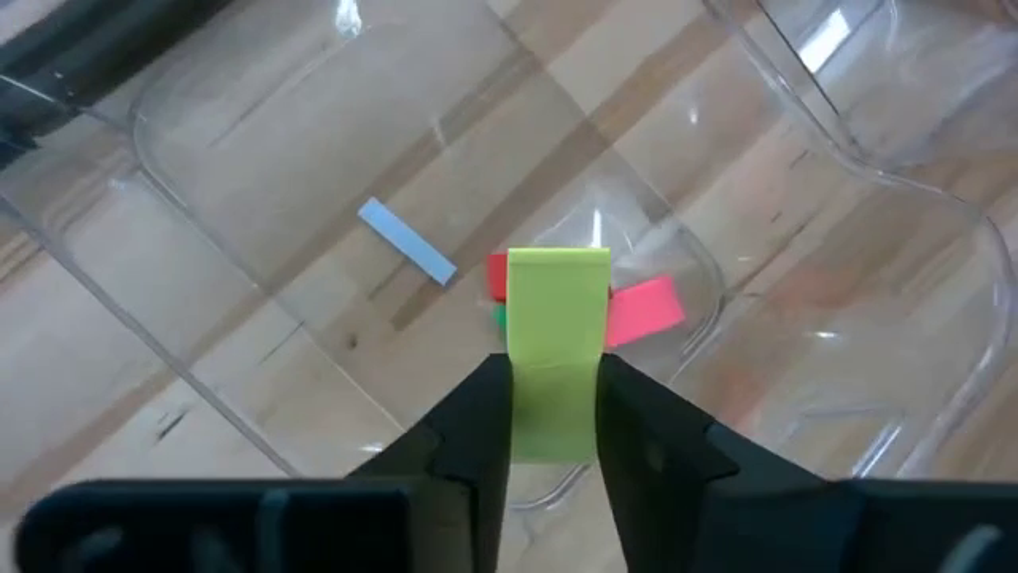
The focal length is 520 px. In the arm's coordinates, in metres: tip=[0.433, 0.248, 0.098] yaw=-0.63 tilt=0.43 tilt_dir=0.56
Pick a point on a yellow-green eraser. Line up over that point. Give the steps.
Yellow-green eraser: pixel (555, 344)
Where the gripper would land: (560, 381)
Gap right in the image ≈ -0.004 m
Gap up in the image ≈ 0.009 m
Image right, in the arm's axes = (cos(yaw), sin(yaw)) = (cos(-0.63), sin(-0.63)) = (0.808, -0.589)
Image up, in the arm's axes = (-sin(yaw), cos(yaw)) = (0.589, 0.808)
Move = gap right · image right + gap up · image up = -0.004 · (0.808, -0.589) + 0.009 · (0.589, 0.808) = (0.002, 0.010) m
Target = tip + move = (0.433, 0.248) + (0.002, 0.010) = (0.435, 0.258) m
Length of the move = √(0.002² + 0.010²) = 0.010 m
Lined up already (within 0.02 m)? 0.010 < 0.02, so yes
